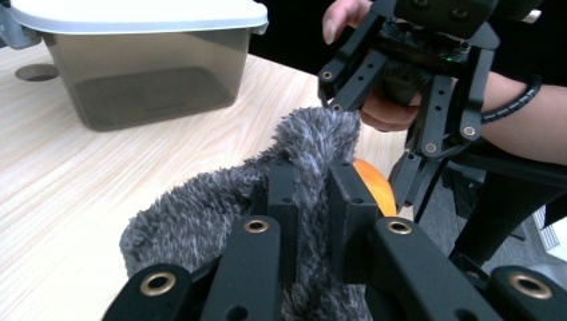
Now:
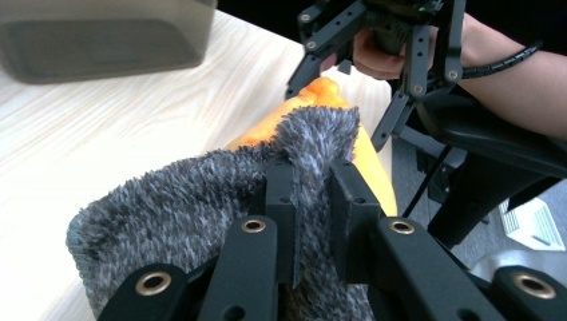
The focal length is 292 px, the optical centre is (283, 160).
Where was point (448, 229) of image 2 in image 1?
[476, 244]
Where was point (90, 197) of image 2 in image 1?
hidden
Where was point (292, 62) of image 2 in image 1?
[312, 95]
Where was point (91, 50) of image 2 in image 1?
[147, 100]
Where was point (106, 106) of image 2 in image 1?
[159, 146]
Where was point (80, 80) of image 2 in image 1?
[137, 125]
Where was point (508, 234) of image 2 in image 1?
[549, 251]
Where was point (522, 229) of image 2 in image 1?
[562, 245]
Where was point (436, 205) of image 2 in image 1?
[464, 221]
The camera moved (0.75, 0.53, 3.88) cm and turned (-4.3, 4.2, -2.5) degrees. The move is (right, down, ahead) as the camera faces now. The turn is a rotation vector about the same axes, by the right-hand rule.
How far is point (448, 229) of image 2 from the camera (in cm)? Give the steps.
Same point in image 1: (476, 244)
Lens distortion: small
Corrected for the turn = (476, 244) rotated by (4.3, -4.2, 2.5) degrees = (440, 225)
Disparity in x = 440 − 448 = -8 px, too small to triangulate
Depth by eye ≈ 50.0 cm
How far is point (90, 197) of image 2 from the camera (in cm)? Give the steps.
Same point in image 1: hidden, so can't triangulate
Depth by eye ≈ 21.6 cm
